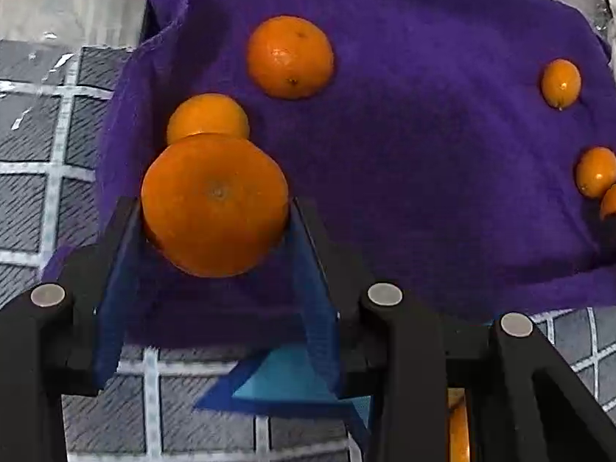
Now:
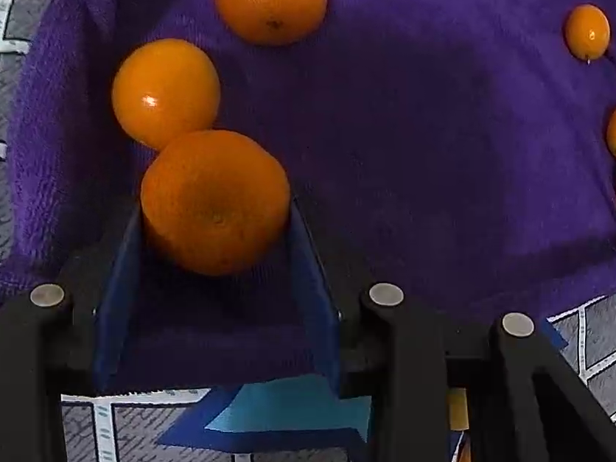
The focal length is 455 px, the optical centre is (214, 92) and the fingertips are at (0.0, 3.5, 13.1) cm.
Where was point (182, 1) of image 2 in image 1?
[222, 62]
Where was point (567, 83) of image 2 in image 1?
[539, 128]
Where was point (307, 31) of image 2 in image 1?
[318, 87]
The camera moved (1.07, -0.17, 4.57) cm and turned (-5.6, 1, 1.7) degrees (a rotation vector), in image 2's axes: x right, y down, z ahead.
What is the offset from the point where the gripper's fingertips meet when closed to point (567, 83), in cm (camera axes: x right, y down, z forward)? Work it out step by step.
In image 1: (539, 128)
Lens distortion: too large to triangulate
Depth by eye ≈ 19.6 cm
Right of the camera ≈ 19.6 cm
Down from the camera ≈ -0.5 cm
Offset = (right, down, depth) - fingertips = (19.6, -0.5, 19.6) - (0.0, 3.5, 13.1) = (19.6, -4.0, 6.5) cm
If I closed now, would that point be between the fingertips? no
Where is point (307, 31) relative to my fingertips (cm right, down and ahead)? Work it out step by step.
In image 1: (318, 87)
Lens distortion: small
With the camera's turn undone = (318, 87) rotated by (5.6, -1, -1.7) degrees = (309, 39)
Parallax in y = 39 - 31 = 8 px, too small to triangulate
Depth by eye ≈ 16.0 cm
Right of the camera = (x - centre x) * depth / focal length = (307 - 214) * 16.0 / 455 = 3.3 cm
Down from the camera = (y - centre y) * depth / focal length = (31 - 92) * 16.0 / 455 = -2.1 cm
Offset = (right, down, depth) - fingertips = (3.3, -2.1, 16.0) - (0.0, 3.5, 13.1) = (3.3, -5.6, 2.9) cm
If I closed now, would that point be between the fingertips? no
